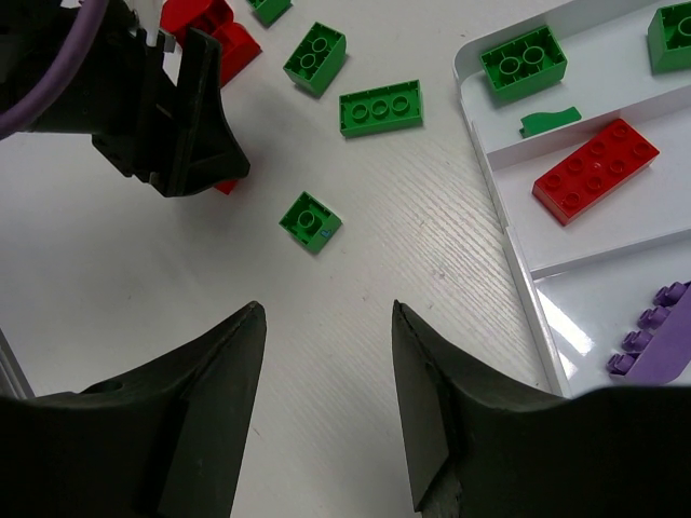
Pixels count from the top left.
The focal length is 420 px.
1. After rotating the frame by 180°, which direction from the small green brick @ (308, 221), right or left, would you look to find the square green brick @ (671, 26)?
left
2. Which way in the image should the square green brick @ (671, 26) be dragged so it ends up nearer the small green brick @ (308, 221), right or left?
left
